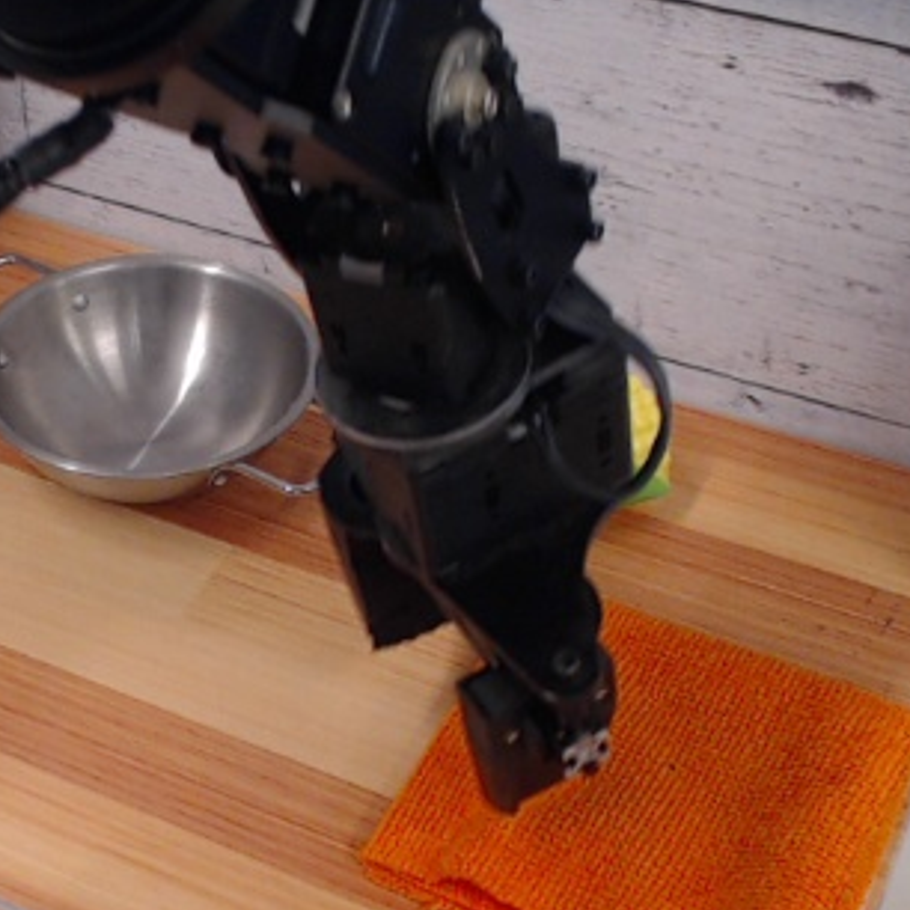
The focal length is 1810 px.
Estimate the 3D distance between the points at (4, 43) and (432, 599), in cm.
23.1
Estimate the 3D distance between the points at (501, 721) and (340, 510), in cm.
6.9
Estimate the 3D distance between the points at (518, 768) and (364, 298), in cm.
10.9
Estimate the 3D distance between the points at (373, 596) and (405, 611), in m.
0.013
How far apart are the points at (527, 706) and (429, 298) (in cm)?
9.1
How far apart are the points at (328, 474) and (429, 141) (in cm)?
13.6
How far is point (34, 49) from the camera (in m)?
0.218
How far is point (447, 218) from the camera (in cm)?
30.4
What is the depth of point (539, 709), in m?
0.355
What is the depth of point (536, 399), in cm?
33.2
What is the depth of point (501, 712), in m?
0.353
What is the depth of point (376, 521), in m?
0.400
